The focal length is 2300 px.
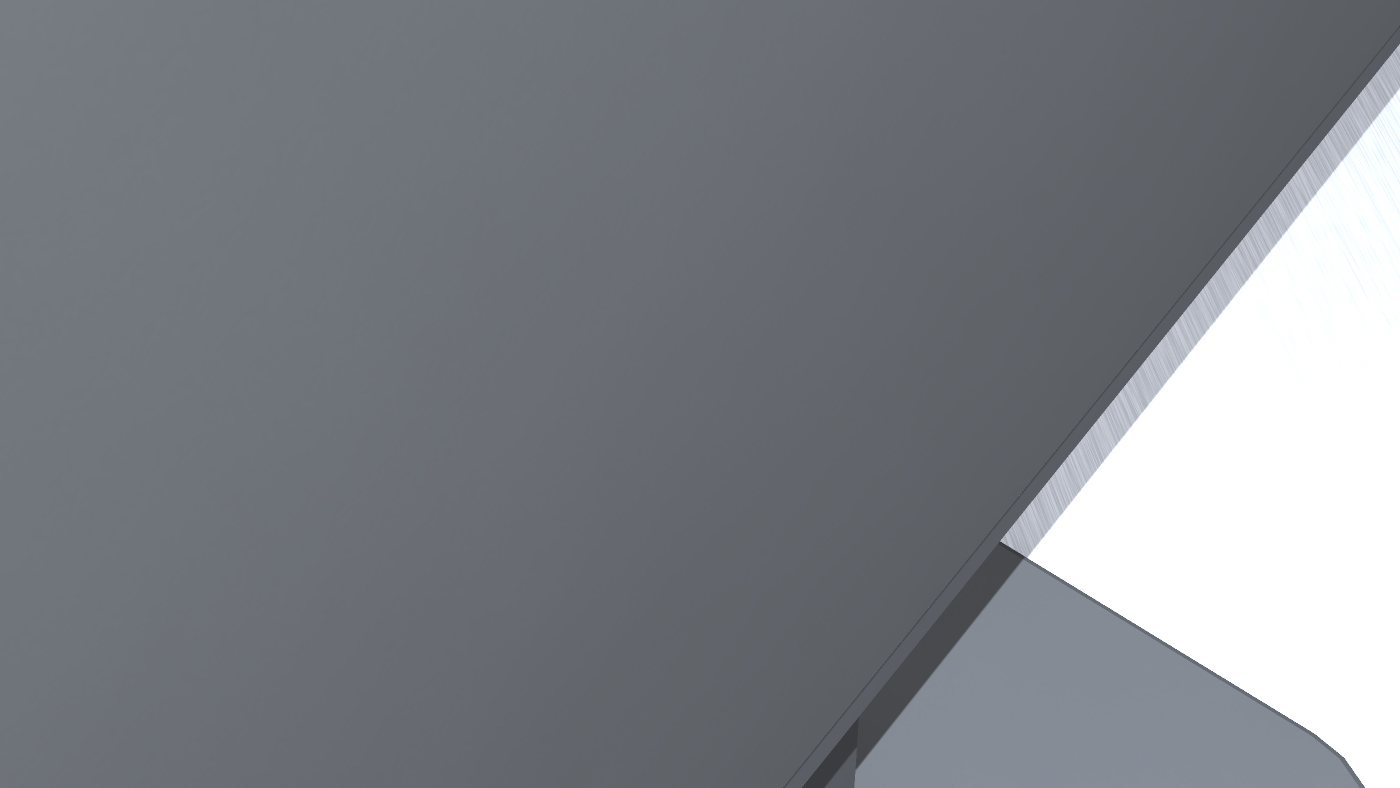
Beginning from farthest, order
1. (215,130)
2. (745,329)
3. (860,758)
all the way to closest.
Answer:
(860,758), (745,329), (215,130)

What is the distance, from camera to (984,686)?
507 millimetres

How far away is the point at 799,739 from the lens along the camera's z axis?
1.222 feet

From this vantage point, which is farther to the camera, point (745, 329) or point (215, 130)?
point (745, 329)

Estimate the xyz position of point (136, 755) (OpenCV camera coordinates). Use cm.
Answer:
(-4.9, 3.1, 19.9)

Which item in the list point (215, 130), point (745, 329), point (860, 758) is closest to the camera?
point (215, 130)

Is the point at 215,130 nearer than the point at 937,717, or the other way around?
the point at 215,130

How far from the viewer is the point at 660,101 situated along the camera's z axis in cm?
21.8

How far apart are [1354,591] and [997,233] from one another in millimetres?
244

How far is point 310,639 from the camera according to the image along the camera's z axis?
0.215m

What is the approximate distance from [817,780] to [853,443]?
136mm

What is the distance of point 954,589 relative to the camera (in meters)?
0.408

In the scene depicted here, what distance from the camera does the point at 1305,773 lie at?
0.493 meters

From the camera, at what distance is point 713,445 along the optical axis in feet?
0.901

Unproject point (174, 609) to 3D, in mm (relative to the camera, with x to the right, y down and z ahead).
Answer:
(-44, 18, 192)

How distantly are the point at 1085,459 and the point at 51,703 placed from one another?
39.6 cm

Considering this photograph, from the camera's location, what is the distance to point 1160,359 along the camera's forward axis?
569 mm

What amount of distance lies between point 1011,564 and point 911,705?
0.043 meters

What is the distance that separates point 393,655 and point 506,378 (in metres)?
0.032

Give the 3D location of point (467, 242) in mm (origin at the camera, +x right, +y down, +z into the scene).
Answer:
(-20, -13, 201)

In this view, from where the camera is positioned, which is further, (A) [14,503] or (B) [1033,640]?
(B) [1033,640]

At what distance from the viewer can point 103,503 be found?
0.576 feet
